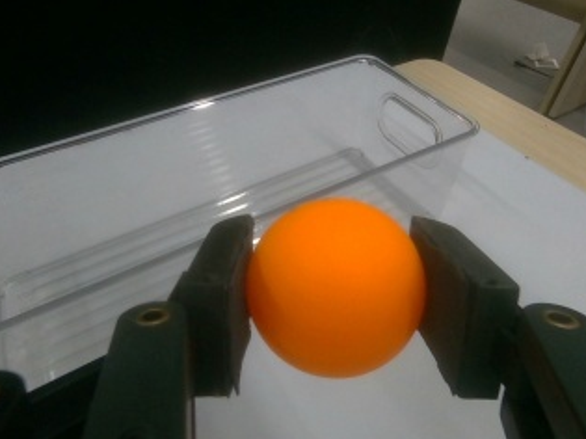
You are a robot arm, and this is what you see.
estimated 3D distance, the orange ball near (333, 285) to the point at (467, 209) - 23.0 cm.
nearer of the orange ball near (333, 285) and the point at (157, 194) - The orange ball near (333, 285).
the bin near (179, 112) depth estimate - 21.9 cm.
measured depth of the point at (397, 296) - 7.1 cm.
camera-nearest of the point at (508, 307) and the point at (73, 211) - The point at (508, 307).
